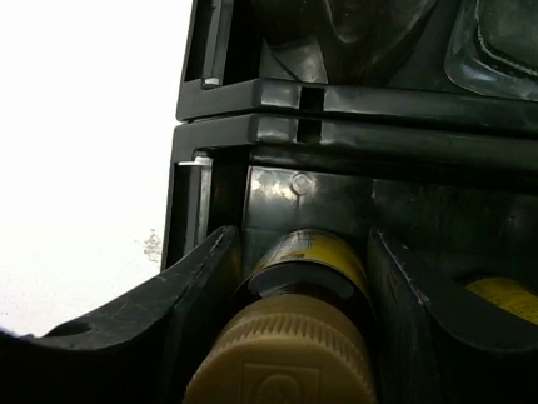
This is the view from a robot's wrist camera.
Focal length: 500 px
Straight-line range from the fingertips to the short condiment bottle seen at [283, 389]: 8.0 cm.
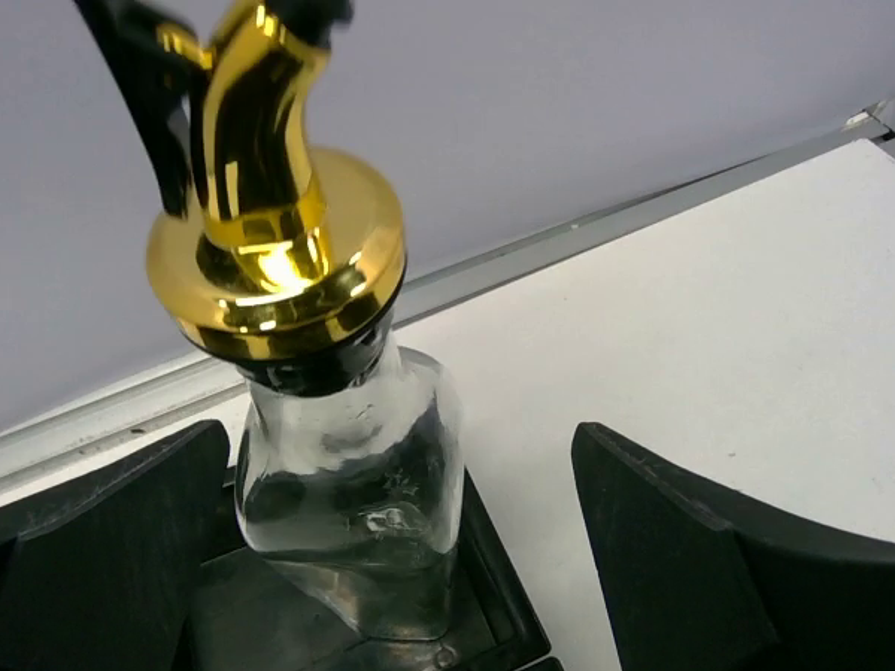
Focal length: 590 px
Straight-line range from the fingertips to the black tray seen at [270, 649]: 19.0 cm.
